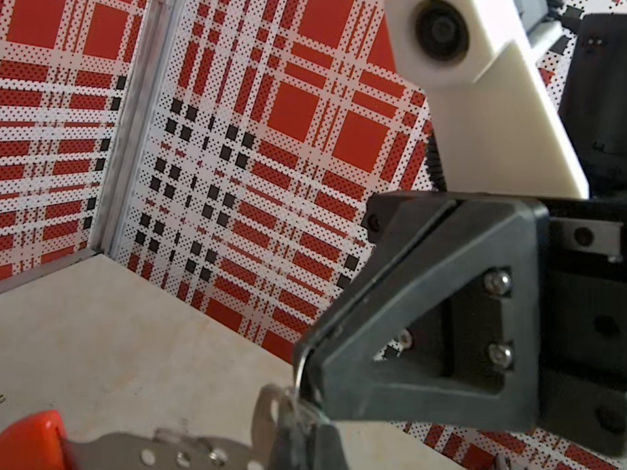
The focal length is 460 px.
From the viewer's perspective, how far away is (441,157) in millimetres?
182

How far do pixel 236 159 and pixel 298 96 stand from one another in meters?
0.14

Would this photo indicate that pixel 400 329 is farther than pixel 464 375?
No

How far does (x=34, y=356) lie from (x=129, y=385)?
114mm

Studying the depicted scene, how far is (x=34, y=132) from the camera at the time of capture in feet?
2.03

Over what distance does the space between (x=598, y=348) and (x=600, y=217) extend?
0.04 m

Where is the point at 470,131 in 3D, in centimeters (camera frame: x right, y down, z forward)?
(5.7, -3.6, 16.5)

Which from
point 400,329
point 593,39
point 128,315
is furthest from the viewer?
point 128,315

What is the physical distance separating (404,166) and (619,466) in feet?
1.64

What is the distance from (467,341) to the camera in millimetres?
150

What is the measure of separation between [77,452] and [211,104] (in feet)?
2.21

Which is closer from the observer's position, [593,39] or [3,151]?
[593,39]

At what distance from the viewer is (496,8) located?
13.0cm

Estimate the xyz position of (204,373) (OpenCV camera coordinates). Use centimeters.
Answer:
(-14.7, 17.1, 63.7)

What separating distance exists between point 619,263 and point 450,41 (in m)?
0.08

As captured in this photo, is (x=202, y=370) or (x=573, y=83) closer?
(x=573, y=83)

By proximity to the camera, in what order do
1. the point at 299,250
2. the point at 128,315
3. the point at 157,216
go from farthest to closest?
1. the point at 157,216
2. the point at 299,250
3. the point at 128,315

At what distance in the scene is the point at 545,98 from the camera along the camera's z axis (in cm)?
14.3

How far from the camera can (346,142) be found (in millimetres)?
688

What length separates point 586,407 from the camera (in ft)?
0.46

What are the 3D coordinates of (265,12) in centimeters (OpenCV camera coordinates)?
(-7.3, -32.1, 67.6)

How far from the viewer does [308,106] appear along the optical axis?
0.69m

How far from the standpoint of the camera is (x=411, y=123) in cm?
65.6
